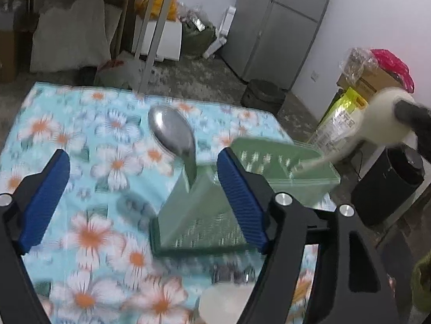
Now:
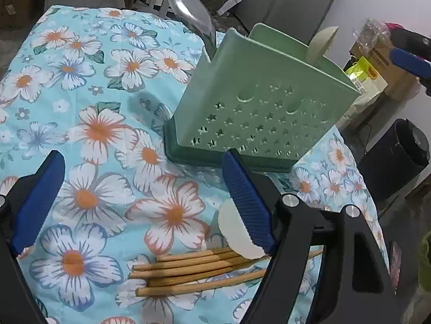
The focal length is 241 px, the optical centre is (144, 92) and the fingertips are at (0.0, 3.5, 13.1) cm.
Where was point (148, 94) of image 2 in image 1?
[133, 194]
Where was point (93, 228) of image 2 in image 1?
[92, 320]
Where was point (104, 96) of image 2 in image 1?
[92, 200]
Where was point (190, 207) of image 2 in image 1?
[175, 297]
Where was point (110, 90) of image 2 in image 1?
[98, 192]
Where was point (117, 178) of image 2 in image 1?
[109, 281]
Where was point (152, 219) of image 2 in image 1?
[142, 309]
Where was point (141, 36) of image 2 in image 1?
[124, 127]
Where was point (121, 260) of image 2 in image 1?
out of view
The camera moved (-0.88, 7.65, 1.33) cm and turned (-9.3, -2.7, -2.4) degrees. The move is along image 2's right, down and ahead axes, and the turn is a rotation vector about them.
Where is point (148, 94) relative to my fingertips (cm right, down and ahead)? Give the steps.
Match in image 1: (133, 194)
Lens distortion: too large to triangulate
Estimated depth ≈ 28.5 cm
Right of the camera = (x - centre x) · depth / focal length = (148 - 144) · 28.5 / 241 = 0.5 cm
Down from the camera = (y - centre y) · depth / focal length = (94 - 92) · 28.5 / 241 = 0.2 cm
Offset = (right, down, depth) - fingertips = (0.5, 0.2, 28.5) - (0.0, 3.5, 13.1) = (0.5, -3.3, 15.4) cm
Between the fingers? no
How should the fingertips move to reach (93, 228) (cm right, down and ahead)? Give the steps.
Match in image 1: (92, 320)
Lens distortion: too large to triangulate
Estimated depth ≈ 16.1 cm
Right of the camera ≈ -3.9 cm
Down from the camera ≈ 10.5 cm
Offset = (right, down, depth) - fingertips = (-3.9, 10.5, 16.1) - (0.0, 3.5, 13.1) = (-3.9, 7.0, 3.0) cm
Between the fingers? no
